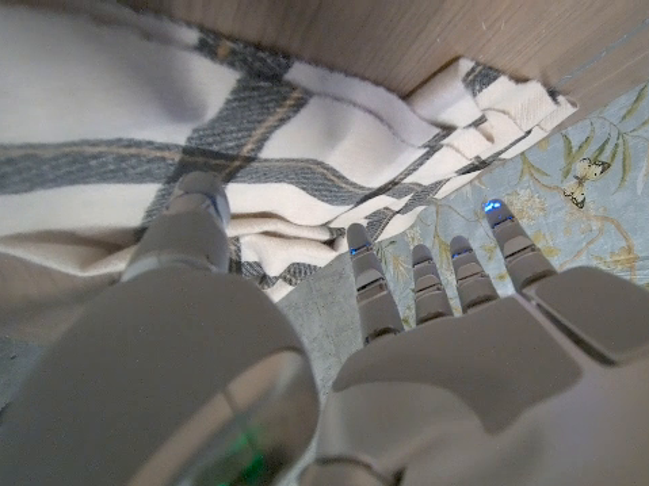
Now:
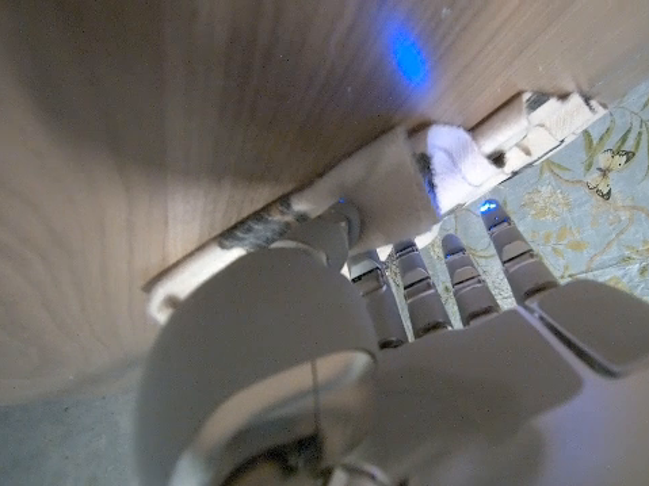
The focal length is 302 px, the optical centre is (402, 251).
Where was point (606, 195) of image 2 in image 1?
[580, 203]
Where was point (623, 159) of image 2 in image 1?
[599, 169]
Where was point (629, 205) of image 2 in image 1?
[601, 215]
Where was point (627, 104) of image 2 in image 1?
[607, 115]
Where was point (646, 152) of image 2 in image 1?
[621, 164]
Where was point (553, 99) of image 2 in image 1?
[504, 77]
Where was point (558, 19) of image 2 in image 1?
out of view
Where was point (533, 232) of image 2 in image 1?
hidden
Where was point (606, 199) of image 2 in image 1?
[580, 208]
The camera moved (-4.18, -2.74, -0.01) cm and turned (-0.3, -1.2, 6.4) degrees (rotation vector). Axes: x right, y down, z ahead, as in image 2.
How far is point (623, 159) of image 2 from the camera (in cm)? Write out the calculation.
Match in image 1: (599, 169)
Lens distortion: small, but non-square pixels can throw off triangulation
Depth by eye ~ 51.3 cm
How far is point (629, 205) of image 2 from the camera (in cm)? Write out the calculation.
Match in image 1: (601, 215)
Lens distortion: small
Without the rotation = (601, 215) rotated by (0.3, 1.2, -6.4) degrees = (605, 190)
Disparity in x = 605 - 629 = -24 px
Pixels from centre = 605 - 402 = 203 px
Depth = (focal length * move right - pixels from centre * move ahead) / disparity = (302 * (-4.18) - 203 * (-0.01)) / (-24) = (-1262.36 - (-2.03)) / (-24) = -1260.33 / (-24) = 52.5 cm
